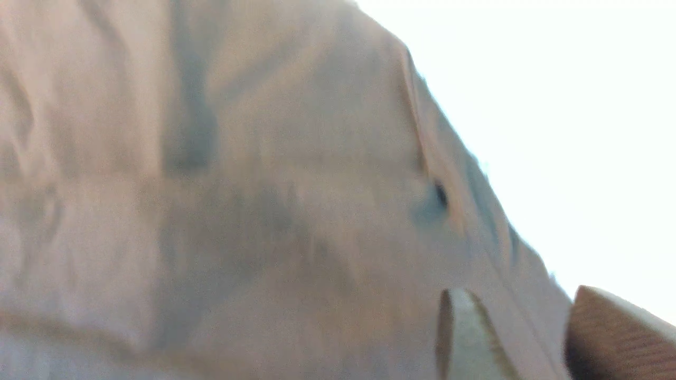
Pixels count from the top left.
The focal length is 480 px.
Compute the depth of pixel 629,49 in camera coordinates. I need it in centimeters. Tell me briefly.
Pixel 629,49 appears at a camera distance of 23.3cm.
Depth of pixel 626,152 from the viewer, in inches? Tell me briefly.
The estimated depth of pixel 626,152 from the camera is 9.2in.
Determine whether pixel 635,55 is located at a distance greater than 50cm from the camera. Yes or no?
no
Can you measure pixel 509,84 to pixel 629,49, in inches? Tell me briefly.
The distance of pixel 509,84 from pixel 629,49 is about 2.3in.
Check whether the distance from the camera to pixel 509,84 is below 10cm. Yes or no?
no
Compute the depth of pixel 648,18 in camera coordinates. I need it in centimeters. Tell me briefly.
Pixel 648,18 appears at a camera distance of 23.2cm.
